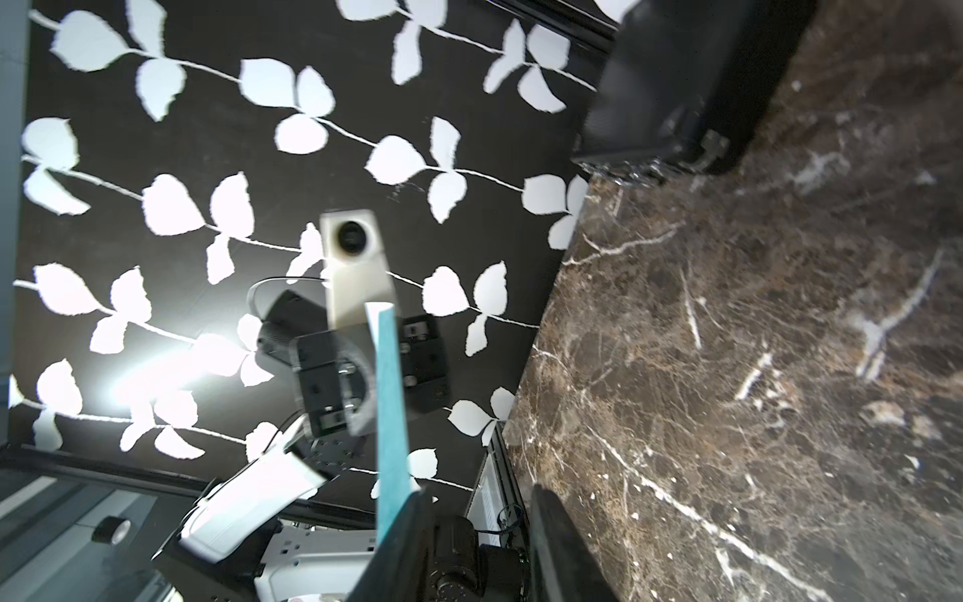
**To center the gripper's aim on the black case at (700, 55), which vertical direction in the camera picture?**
Up

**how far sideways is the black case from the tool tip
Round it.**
19 cm to the right

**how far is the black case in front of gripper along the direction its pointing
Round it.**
Roughly 30 cm

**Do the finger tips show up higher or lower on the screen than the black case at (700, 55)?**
Lower

